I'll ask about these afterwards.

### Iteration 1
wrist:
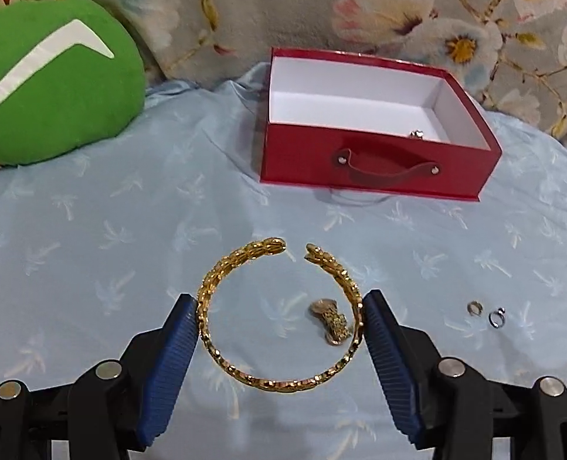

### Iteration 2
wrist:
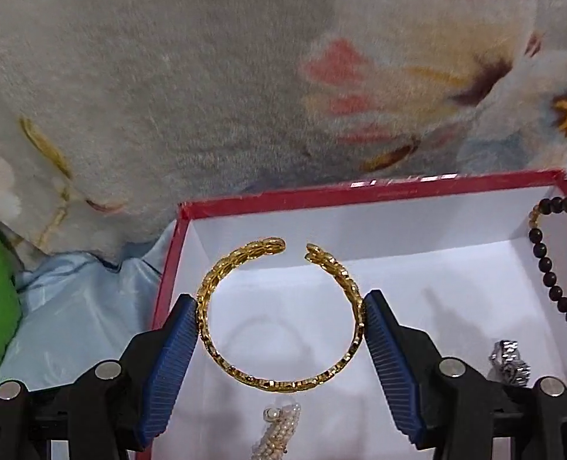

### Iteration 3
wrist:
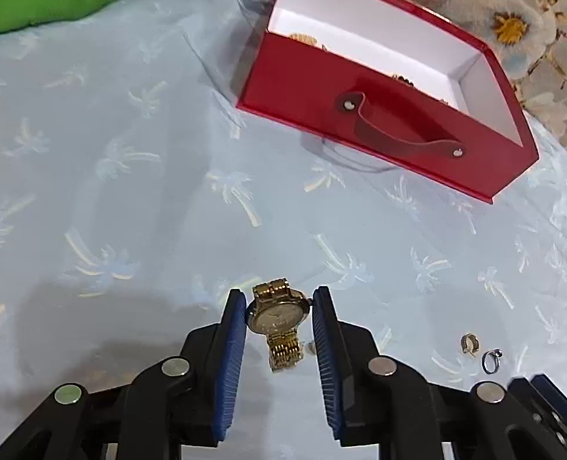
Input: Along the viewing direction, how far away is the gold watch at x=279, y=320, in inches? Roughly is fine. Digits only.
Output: 5
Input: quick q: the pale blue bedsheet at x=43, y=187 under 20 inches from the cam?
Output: yes
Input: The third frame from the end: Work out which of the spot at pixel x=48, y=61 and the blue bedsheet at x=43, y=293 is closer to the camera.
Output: blue bedsheet at x=43, y=293
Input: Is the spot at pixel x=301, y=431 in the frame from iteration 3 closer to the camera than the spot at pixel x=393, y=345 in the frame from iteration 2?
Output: no
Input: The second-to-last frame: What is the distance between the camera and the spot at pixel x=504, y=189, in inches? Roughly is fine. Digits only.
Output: 10
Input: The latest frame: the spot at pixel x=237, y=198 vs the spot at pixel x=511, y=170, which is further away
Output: spot at pixel x=511, y=170
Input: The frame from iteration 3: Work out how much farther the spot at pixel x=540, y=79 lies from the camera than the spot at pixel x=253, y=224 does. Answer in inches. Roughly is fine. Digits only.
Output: 10
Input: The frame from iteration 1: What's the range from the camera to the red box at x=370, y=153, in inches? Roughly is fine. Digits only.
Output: 17
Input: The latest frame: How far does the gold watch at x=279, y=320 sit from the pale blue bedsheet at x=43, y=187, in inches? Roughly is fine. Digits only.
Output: 8
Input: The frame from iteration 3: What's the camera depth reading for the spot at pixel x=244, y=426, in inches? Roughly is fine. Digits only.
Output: 7
